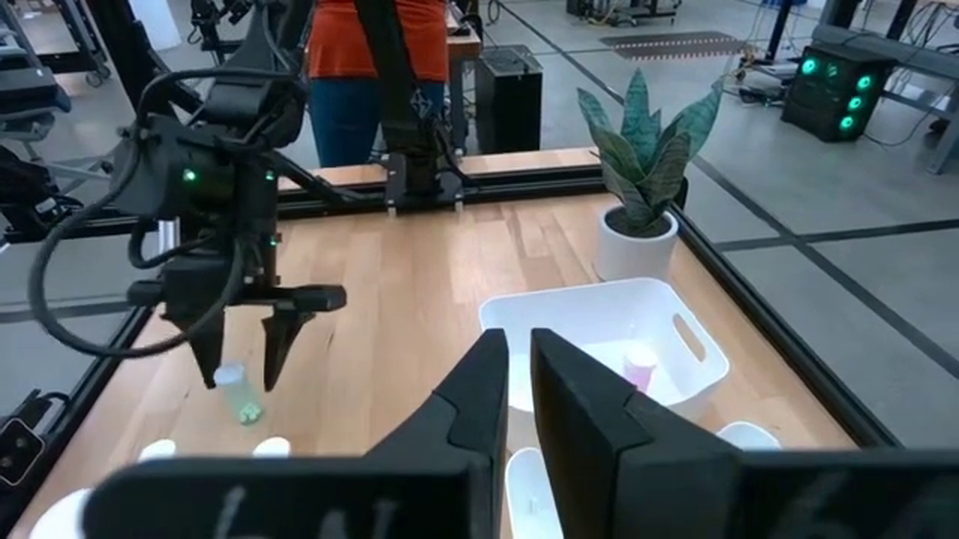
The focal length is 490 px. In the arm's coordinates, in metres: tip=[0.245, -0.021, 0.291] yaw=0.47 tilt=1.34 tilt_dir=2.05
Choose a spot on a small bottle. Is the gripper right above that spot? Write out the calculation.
Small bottle: pixel (231, 381)
Going straight down, the gripper lands: below the image
Offset right in the image ≈ -0.237 m
Offset up in the image ≈ 0.219 m
Image right, in the arm's axes = (cos(yaw), sin(yaw)) = (cos(0.47), sin(0.47)) = (0.892, 0.453)
Image up, in the arm's axes = (-sin(yaw), cos(yaw)) = (-0.453, 0.892)
Move = offset right × image right + offset up × image up = -0.237 × (0.892, 0.453) + 0.219 × (-0.453, 0.892) = (-0.311, 0.088) m
New position = tip + move = (0.245, -0.021) + (-0.311, 0.088) = (-0.066, 0.067) m
Distance to move = √((-0.311)² + 0.088²) = 0.323 m
Lined up (within 0.02 m)? 0.323 ≥ 0.02, so no
